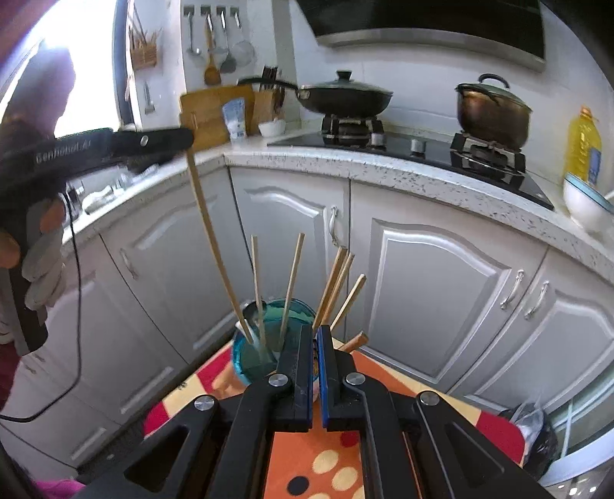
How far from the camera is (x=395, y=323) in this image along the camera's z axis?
63.6 cm

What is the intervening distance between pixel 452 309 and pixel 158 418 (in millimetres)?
656

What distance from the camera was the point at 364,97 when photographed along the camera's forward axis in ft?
1.68

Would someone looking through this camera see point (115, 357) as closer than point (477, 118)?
No

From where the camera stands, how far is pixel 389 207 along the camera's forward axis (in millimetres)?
456

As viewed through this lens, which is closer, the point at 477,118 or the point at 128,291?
the point at 477,118

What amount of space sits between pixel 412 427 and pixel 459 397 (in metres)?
0.84

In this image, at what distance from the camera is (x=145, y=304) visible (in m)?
0.62

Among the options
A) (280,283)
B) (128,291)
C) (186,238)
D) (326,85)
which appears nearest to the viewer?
(326,85)

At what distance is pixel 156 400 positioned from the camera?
2.441 ft

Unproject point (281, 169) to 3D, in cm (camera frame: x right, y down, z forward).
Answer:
(-7.2, -26.5, 56.6)

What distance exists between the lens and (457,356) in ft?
1.79

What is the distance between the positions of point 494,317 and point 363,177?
0.43 meters

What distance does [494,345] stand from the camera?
440mm

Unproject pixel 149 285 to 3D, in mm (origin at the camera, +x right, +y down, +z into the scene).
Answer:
(-501, 40, 616)

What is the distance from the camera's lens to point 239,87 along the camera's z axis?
797mm

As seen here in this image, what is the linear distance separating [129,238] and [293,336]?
547 mm
